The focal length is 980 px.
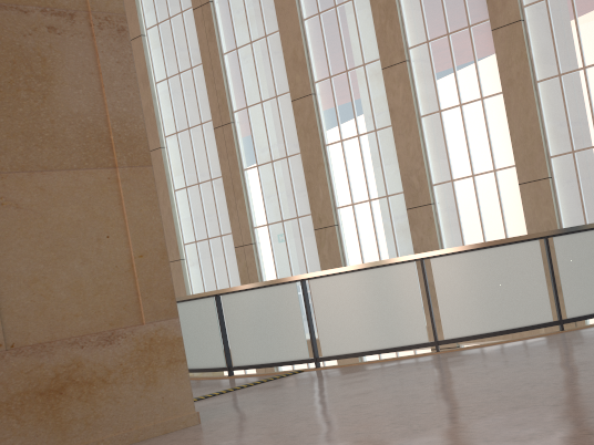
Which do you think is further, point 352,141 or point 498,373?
point 352,141

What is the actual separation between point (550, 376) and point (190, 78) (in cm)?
2017

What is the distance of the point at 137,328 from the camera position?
1285 centimetres

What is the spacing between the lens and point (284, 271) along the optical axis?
27.5 meters

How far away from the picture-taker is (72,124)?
12745 mm

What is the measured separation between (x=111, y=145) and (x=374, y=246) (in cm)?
1281

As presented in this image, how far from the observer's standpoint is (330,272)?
17.7 metres

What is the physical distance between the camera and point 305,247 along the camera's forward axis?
1055 inches

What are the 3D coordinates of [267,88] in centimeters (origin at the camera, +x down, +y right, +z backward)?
(-369, -78, -2733)

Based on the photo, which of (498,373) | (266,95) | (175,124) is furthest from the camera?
(175,124)

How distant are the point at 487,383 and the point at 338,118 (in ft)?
47.3

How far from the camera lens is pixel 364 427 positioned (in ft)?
33.8

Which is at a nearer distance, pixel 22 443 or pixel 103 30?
pixel 22 443

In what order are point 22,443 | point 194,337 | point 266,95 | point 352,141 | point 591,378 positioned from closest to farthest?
1. point 591,378
2. point 22,443
3. point 194,337
4. point 352,141
5. point 266,95

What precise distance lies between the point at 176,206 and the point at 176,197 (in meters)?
0.27

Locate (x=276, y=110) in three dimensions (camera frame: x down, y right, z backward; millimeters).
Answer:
(-3070, -541, -27166)

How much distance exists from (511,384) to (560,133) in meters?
10.7

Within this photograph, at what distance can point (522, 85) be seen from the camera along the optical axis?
21335mm

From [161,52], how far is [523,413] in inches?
913

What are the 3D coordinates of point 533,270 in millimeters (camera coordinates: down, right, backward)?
(828, 4079, -16628)

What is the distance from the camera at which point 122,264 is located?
12898 mm

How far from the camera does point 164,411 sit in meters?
12.9

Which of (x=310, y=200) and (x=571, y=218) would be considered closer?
(x=571, y=218)
